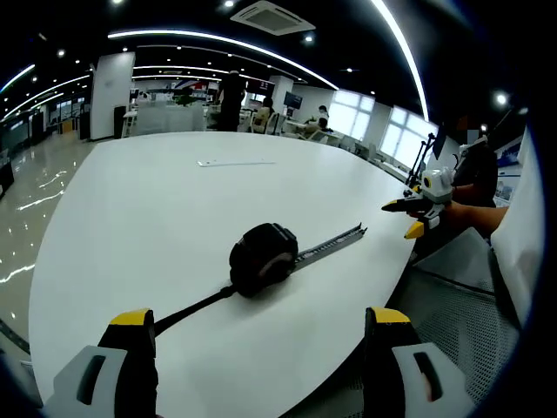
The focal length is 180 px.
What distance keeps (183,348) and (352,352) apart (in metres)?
0.20

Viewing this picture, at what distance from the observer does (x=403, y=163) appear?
3.85 metres

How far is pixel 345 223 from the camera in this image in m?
0.42

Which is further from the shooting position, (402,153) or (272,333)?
(402,153)

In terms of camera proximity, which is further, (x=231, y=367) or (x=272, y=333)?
(x=272, y=333)

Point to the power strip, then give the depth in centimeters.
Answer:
(235, 161), 59.4 centimeters

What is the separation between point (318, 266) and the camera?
0.947ft

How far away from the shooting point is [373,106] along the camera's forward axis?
4206 mm

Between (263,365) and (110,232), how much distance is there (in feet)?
1.01

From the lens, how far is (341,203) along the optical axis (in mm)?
509

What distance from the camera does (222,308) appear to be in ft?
0.65

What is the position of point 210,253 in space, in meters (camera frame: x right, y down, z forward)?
(-0.088, 0.049, 0.262)

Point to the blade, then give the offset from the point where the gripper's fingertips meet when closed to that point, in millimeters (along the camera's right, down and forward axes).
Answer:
(330,249), offset (107, -7, 204)

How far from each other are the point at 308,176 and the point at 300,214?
272mm

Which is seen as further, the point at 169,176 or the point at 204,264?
the point at 169,176

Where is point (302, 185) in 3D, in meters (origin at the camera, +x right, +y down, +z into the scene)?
(0.100, -0.105, 0.542)

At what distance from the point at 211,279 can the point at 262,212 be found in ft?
0.62

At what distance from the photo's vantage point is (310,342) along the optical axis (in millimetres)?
181

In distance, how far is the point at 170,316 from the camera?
169 millimetres
